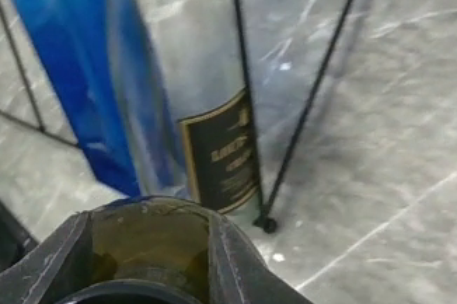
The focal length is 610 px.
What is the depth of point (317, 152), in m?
0.434
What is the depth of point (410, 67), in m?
0.405
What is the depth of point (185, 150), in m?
0.364
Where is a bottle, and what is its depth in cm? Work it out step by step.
Pixel: (194, 153)
Endpoints: (110, 31), (231, 8)
Size in the image = √((231 - 110)² + (31 - 8)²) = 123 px
Actual size ≈ 7.3 cm
Distance from the camera = focal length · actual size / size in the image = 610 · 7.3 / 123 = 36.2 cm
